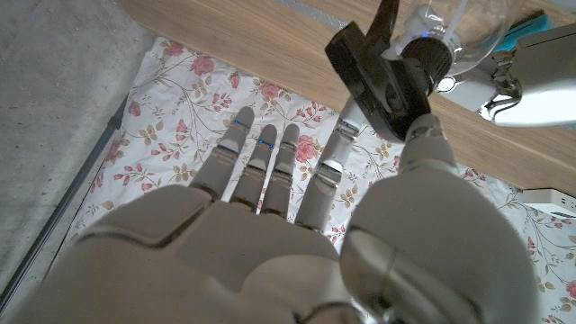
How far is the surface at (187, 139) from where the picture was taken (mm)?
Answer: 552
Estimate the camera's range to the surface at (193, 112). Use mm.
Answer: 561
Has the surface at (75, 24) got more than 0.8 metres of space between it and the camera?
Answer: No.
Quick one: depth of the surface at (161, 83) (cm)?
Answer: 54.7
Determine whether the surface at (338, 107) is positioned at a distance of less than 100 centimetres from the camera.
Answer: Yes.
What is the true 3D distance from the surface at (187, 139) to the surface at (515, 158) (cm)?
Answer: 88.2
